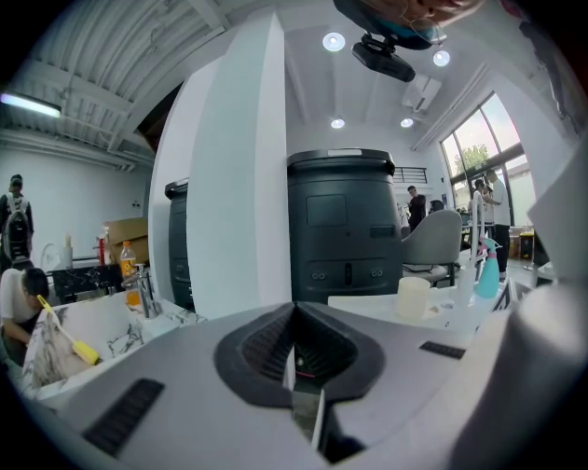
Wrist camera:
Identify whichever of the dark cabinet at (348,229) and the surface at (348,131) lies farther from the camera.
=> the surface at (348,131)
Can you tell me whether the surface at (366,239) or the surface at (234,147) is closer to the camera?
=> the surface at (234,147)
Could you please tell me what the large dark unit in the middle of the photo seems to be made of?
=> It seems to be made of dark plastic.
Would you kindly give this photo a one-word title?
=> Workspace
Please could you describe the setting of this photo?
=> It is a bright indoor workspace with white walls, a high ceiling and tall windows.
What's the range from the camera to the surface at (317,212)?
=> 0.53 m
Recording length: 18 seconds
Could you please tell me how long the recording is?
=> 18 seconds
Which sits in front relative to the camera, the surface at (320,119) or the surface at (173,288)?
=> the surface at (173,288)
